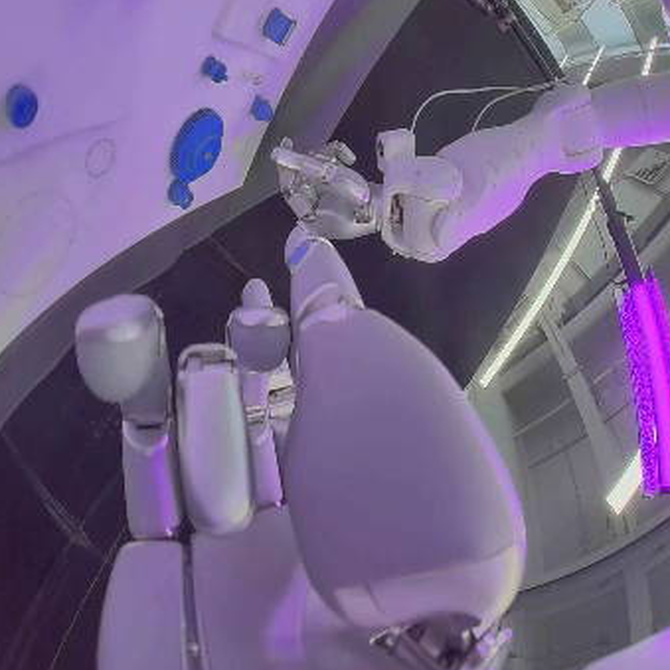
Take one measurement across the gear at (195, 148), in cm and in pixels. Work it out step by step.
Real span ≈ 6.1 cm
Opposite edges: (179, 183), (214, 112)
Apparent span = sqrt((214 - 179)^2 + (183 - 112)^2) = 79 px
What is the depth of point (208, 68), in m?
0.15
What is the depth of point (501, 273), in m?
1.11
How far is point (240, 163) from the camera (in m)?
0.33
